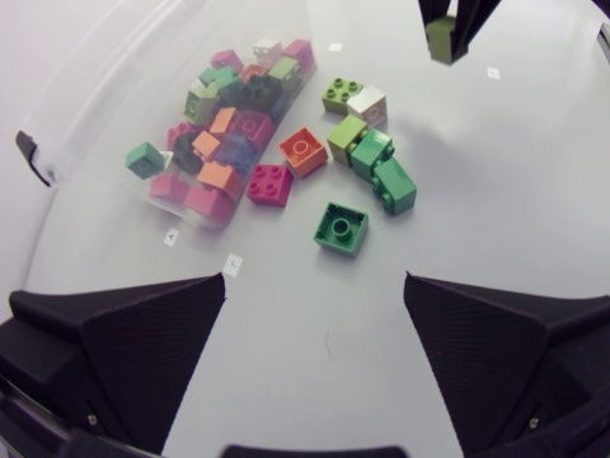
The segment joining the spot at pixel (x=107, y=138) and the green brick located at (x=341, y=228) has a length of 17.1 centimeters.
The spot at pixel (x=107, y=138) has a depth from the camera of 11.7 centimeters.
Between the spot at pixel (x=385, y=297) and the spot at pixel (x=468, y=328), the distance is 14.6 centimeters.
Measured in 3D, the distance from the spot at pixel (x=501, y=89) to the spot at pixel (x=238, y=359) is 36.8 centimeters.
The range from the camera to the green brick located at (x=341, y=228) is 21.9 centimeters.
Comparing how far the spot at pixel (x=272, y=125) and the spot at pixel (x=211, y=132) are from the camera, the nearer is the spot at pixel (x=211, y=132).
